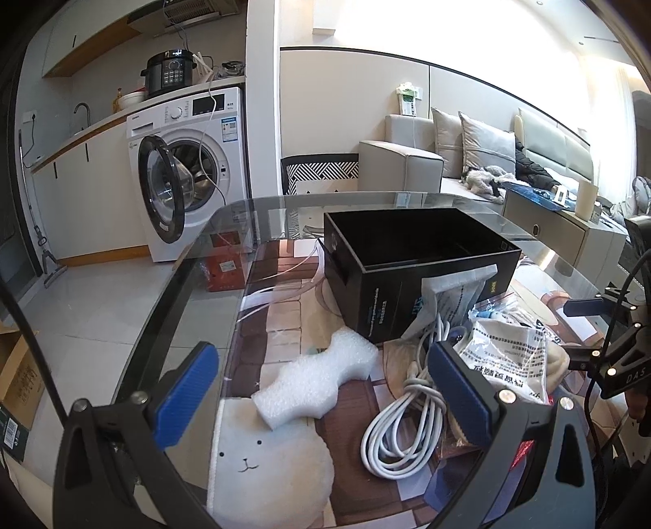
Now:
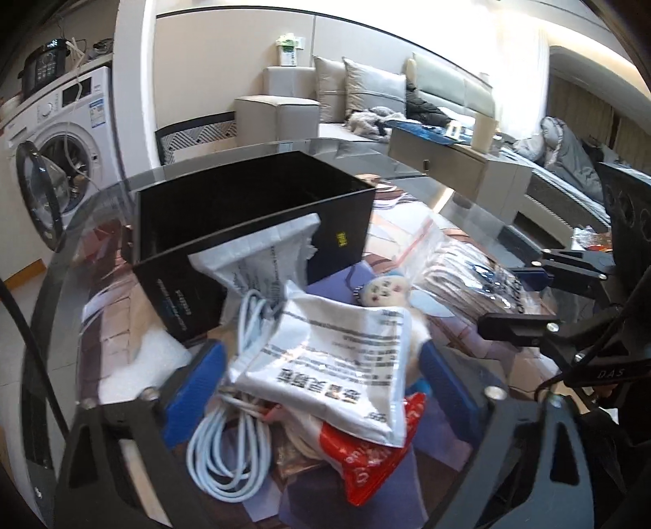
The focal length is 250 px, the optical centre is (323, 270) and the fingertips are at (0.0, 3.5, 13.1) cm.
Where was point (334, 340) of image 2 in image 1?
[506, 349]
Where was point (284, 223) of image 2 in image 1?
[479, 268]
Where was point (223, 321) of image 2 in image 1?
[404, 335]
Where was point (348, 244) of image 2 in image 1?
[495, 292]
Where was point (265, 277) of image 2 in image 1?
[449, 306]
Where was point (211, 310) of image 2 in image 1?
[394, 325]
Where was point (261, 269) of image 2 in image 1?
[451, 299]
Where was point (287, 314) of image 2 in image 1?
[476, 330]
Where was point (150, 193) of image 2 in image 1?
[343, 215]
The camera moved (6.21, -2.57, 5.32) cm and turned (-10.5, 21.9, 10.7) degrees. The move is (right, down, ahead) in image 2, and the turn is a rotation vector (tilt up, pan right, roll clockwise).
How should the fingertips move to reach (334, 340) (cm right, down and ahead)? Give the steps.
Match in image 1: (506, 349)
Lens distortion: too large to triangulate
Depth by eye: about 11.0 cm
Right of the camera = (x - centre x) * depth / focal length = (334 - 323) * 11.0 / 250 = 0.5 cm
Down from the camera = (y - centre y) * depth / focal length = (340 - 270) * 11.0 / 250 = 3.1 cm
Offset = (right, down, depth) - fingertips = (0.5, 3.1, 11.0) - (0.0, 3.5, 13.1) = (0.5, -0.4, -2.1) cm
Between the fingers? yes
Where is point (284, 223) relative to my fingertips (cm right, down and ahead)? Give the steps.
Match in image 1: (479, 268)
Lens distortion: too large to triangulate
Depth by eye: about 14.3 cm
Right of the camera = (x - centre x) * depth / focal length = (284 - 323) * 14.3 / 250 = -2.2 cm
Down from the camera = (y - centre y) * depth / focal length = (223 - 270) * 14.3 / 250 = -2.7 cm
Offset = (right, down, depth) - fingertips = (-2.2, -2.7, 14.3) - (0.0, 3.5, 13.1) = (-2.2, -6.2, 1.2) cm
Between the fingers? no
